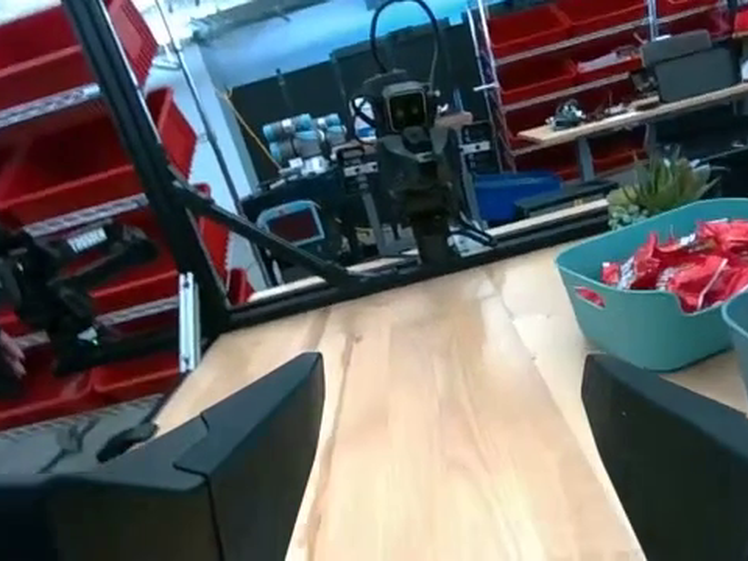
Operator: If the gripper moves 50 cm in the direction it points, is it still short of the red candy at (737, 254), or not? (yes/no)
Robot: no
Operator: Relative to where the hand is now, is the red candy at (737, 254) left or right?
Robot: right
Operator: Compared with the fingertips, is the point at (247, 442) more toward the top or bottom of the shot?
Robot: bottom
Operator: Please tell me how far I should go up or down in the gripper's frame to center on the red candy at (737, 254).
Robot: 6.2 cm down
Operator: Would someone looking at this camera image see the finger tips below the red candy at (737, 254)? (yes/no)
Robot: yes
